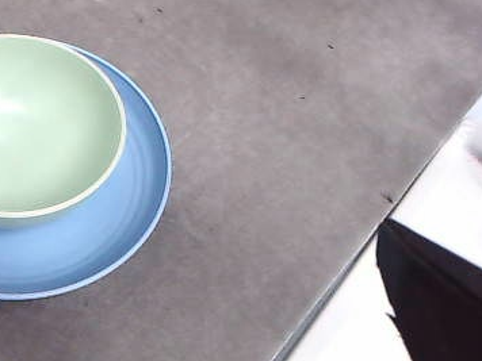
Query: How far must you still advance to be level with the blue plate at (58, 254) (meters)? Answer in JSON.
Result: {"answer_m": 0.22}
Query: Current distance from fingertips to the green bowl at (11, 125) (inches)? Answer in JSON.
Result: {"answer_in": 13}
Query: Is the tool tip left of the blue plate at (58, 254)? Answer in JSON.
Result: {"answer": false}
